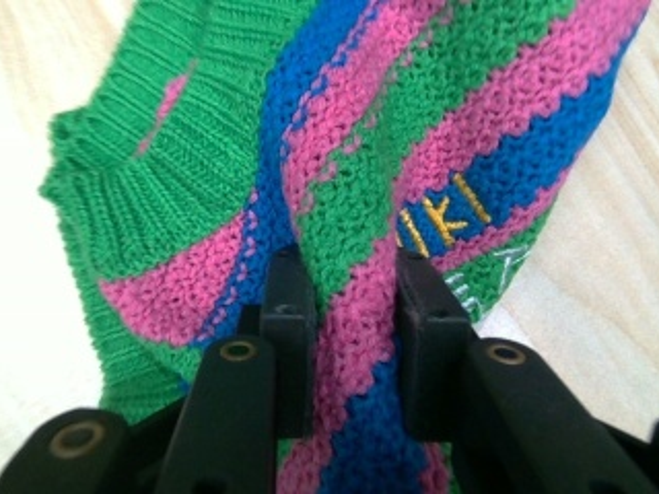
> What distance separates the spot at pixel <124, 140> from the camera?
Roughly 9.7 centimeters.
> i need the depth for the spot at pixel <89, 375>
Roughly 10.0 centimeters.
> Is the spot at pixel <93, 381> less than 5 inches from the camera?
Yes.
